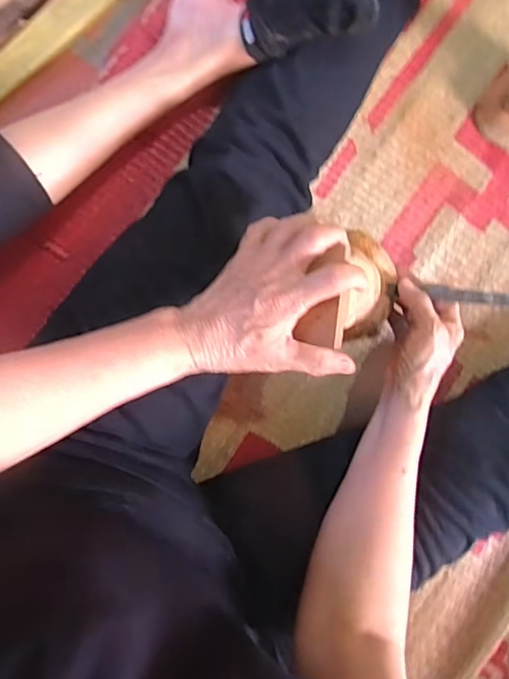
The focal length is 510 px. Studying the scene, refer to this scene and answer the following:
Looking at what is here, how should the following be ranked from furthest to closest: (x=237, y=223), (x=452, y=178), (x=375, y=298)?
(x=452, y=178)
(x=375, y=298)
(x=237, y=223)

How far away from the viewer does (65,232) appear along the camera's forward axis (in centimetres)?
52.1

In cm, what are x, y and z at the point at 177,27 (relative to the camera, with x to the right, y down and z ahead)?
(-7.5, -31.2, 47.5)

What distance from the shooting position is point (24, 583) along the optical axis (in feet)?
0.735

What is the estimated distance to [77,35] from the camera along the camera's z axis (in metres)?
0.499

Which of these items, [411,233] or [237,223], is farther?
[411,233]

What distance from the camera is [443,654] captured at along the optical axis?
600 millimetres

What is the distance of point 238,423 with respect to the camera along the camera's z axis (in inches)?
22.46

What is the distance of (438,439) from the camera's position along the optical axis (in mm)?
496

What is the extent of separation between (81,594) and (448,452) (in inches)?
14.49

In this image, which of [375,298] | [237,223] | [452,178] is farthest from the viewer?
[452,178]

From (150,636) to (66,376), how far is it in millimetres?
162

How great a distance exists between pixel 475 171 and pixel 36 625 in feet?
1.880

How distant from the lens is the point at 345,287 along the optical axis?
35.9 centimetres

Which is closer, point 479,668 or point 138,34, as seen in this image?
point 138,34

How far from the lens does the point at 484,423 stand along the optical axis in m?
0.495

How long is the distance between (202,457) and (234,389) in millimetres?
81

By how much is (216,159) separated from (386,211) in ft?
0.738

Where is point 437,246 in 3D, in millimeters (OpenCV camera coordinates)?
(209, -109, 565)

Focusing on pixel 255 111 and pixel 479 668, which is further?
pixel 479 668

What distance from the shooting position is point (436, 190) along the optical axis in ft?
1.827

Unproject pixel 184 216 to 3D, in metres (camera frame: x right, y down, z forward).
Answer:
(-0.059, -0.109, 0.431)

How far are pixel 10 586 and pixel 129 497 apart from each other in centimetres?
18.0
